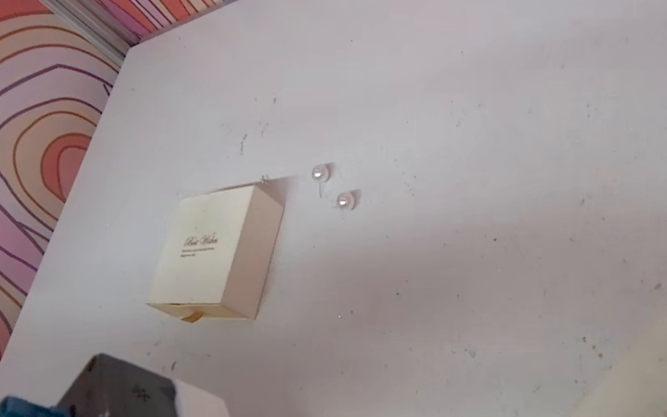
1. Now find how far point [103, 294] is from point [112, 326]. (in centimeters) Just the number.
4.8
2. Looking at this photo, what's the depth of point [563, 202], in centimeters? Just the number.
30.9
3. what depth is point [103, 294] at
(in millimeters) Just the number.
568
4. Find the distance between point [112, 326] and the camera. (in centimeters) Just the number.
53.3
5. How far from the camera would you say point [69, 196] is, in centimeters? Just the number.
71.8
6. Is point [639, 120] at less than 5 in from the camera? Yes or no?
No.
